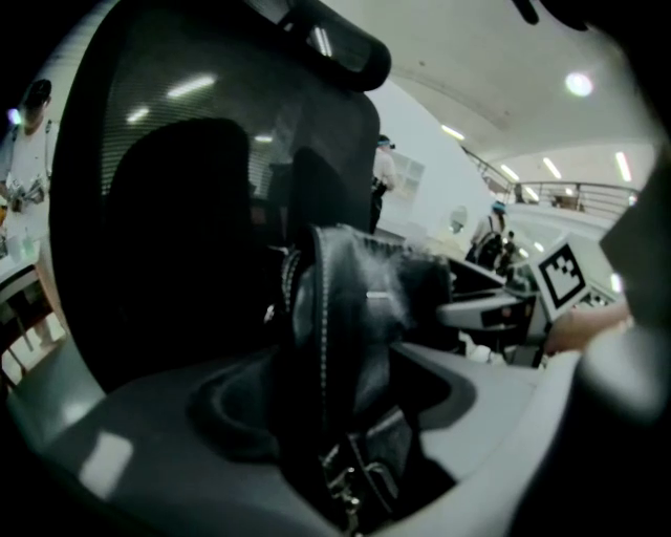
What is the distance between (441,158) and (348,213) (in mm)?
3076

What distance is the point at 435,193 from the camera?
229.1 centimetres

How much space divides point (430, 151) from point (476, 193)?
3.965 feet

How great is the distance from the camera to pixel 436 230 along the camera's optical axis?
251.4 centimetres

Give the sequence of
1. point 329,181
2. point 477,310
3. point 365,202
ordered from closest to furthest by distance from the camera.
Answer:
point 477,310
point 329,181
point 365,202

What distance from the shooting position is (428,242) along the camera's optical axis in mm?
2545

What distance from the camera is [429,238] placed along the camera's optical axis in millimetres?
2560

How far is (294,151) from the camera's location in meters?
0.176

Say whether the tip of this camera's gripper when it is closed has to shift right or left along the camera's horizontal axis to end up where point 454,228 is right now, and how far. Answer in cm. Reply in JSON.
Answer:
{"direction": "right", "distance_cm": 216.3}

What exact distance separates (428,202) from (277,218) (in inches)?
114.57

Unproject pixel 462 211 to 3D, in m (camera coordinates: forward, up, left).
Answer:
(2.367, 1.049, -2.318)

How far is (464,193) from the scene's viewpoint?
7.390 ft

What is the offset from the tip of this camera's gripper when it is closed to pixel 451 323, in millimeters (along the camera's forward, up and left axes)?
(42, -10, -123)

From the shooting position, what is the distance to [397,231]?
2.500 m

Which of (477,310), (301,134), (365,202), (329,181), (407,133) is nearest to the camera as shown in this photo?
(477,310)

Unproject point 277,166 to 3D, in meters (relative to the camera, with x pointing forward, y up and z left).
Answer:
(0.164, 0.123, 0.072)

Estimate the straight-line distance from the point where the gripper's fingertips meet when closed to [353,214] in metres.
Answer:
0.240

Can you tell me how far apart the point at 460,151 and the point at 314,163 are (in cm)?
346.4

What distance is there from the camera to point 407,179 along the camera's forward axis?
225.0 centimetres

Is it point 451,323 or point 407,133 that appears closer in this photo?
point 451,323

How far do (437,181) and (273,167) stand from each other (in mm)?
3036

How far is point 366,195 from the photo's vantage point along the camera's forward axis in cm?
31.2

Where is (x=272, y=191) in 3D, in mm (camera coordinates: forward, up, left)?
(167, 90, 76)

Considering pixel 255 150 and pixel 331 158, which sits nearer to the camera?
pixel 255 150

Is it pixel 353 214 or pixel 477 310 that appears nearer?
pixel 477 310

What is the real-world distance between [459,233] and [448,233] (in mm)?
276
